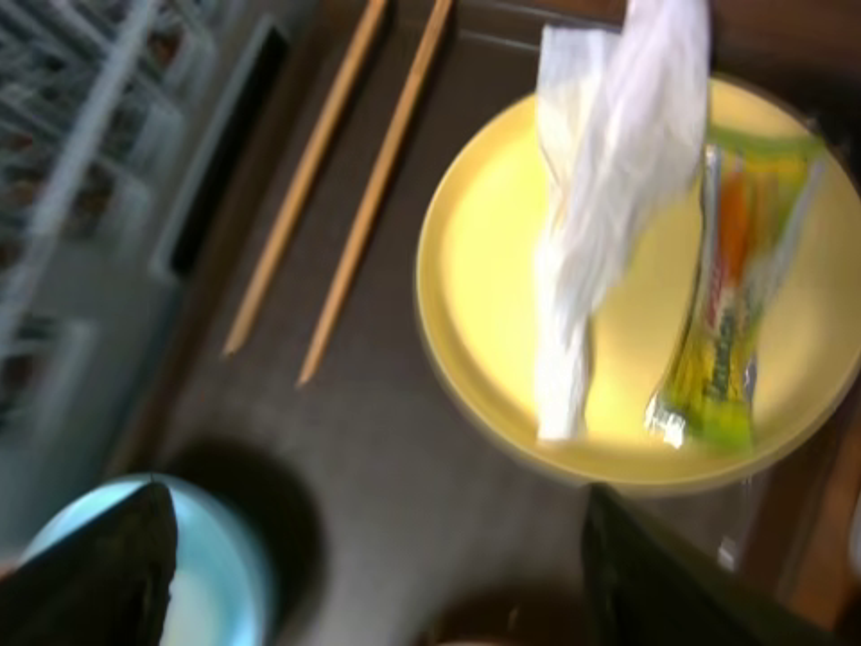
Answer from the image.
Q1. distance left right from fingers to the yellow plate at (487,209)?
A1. Right 5.5 cm

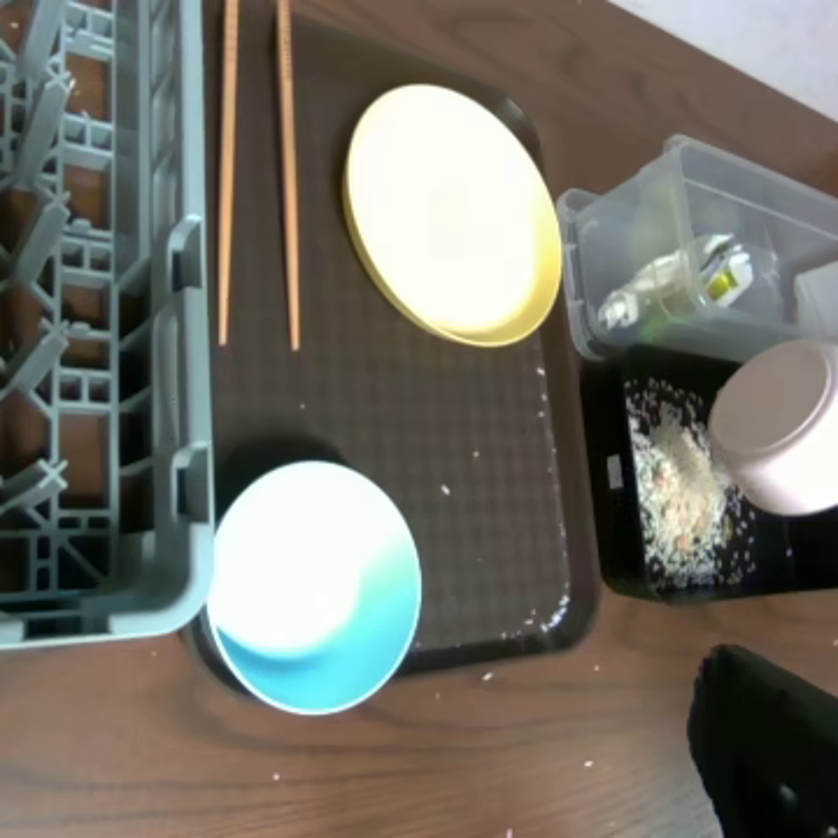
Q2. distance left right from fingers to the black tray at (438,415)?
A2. Right 7.4 cm

